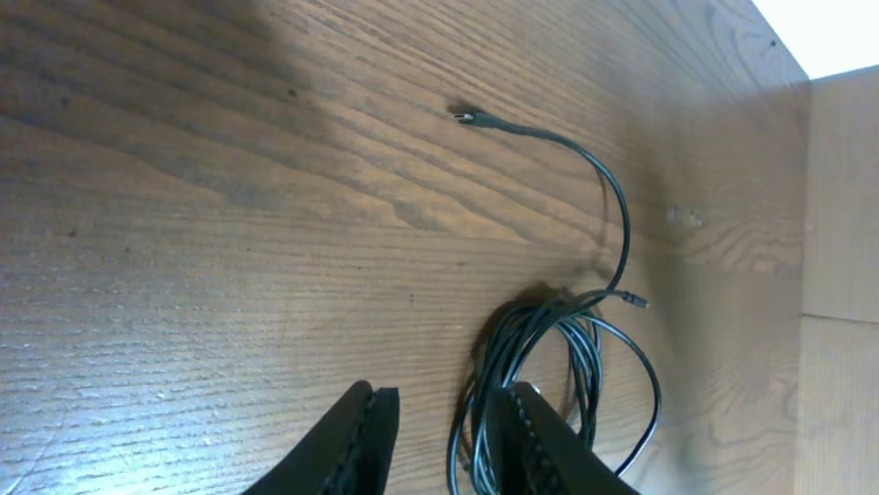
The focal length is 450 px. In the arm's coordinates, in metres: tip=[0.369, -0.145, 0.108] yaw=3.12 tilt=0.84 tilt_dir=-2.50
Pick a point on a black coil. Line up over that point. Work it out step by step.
Black coil: pixel (551, 349)
Going straight down, the gripper lands at: (252, 332)
Error right in the picture ≈ 0.202 m
Error up in the picture ≈ -0.033 m
Picture right, in the arm's axes = (cos(yaw), sin(yaw)) = (cos(3.12), sin(3.12)) = (-1.000, 0.022)
Picture up, in the arm's axes = (-sin(yaw), cos(yaw)) = (-0.022, -1.000)
Move = error right × picture right + error up × picture up = 0.202 × (-1.000, 0.022) + (-0.033) × (-0.022, -1.000) = (-0.201, 0.037) m
New position = tip + move = (0.369, -0.145) + (-0.201, 0.037) = (0.168, -0.108) m
Length of the move = √((-0.201)² + 0.037²) = 0.204 m
Lined up before the move (within 0.02 m)? 0.204 ≥ 0.02, so no
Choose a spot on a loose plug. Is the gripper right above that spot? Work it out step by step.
Loose plug: pixel (467, 117)
Going straight down, the gripper lands at: (252, 332)
Error right in the picture ≈ 0.116 m
Error up in the picture ≈ 0.112 m
Picture right, in the arm's axes = (cos(yaw), sin(yaw)) = (cos(3.12), sin(3.12)) = (-1.000, 0.022)
Picture up, in the arm's axes = (-sin(yaw), cos(yaw)) = (-0.022, -1.000)
Move = error right × picture right + error up × picture up = 0.116 × (-1.000, 0.022) + 0.112 × (-0.022, -1.000) = (-0.118, -0.109) m
New position = tip + move = (0.369, -0.145) + (-0.118, -0.109) = (0.251, -0.254) m
Length of the move = √((-0.118)² + (-0.109)²) = 0.161 m
Lined up (within 0.02 m)? 0.161 ≥ 0.02, so no
